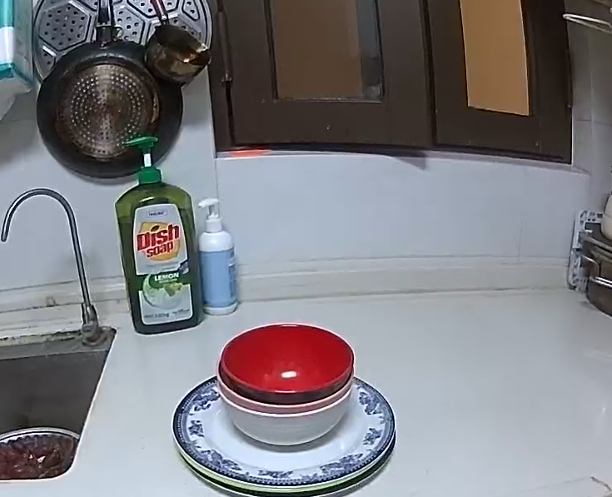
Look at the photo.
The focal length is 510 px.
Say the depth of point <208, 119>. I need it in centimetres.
77.4cm
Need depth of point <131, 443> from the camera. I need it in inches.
17.8in
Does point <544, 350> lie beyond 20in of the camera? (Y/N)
Y
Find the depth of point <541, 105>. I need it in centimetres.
95.7cm
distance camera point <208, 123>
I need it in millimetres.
775mm
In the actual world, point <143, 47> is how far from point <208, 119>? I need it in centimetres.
15.2cm
